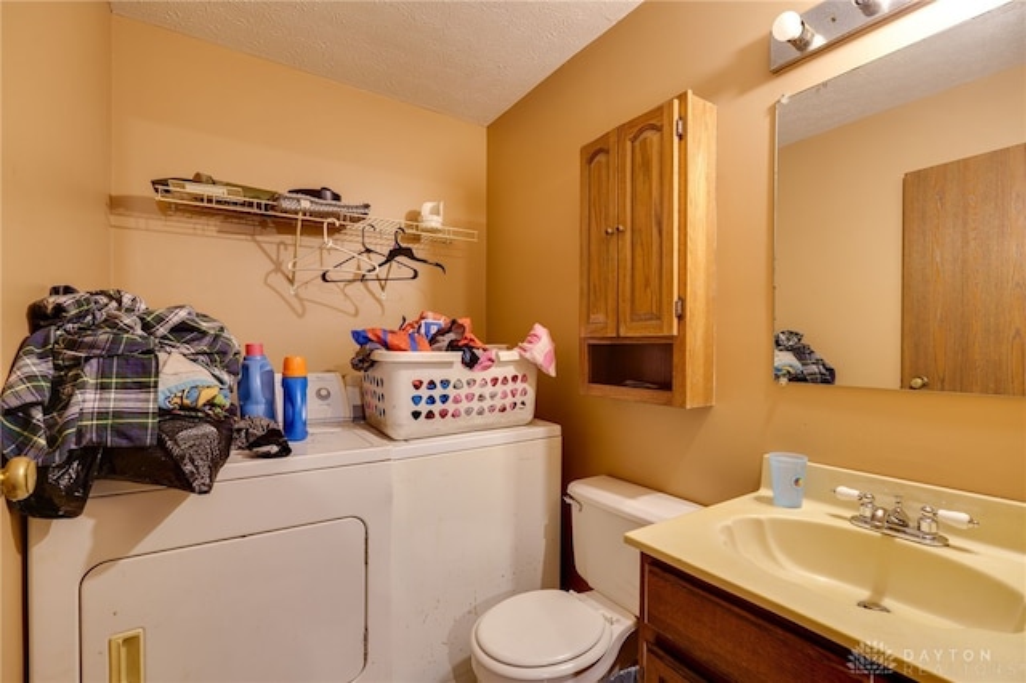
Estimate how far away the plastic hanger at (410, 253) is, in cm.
204.3
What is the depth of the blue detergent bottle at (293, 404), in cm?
151.3
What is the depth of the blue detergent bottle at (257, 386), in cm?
157.9
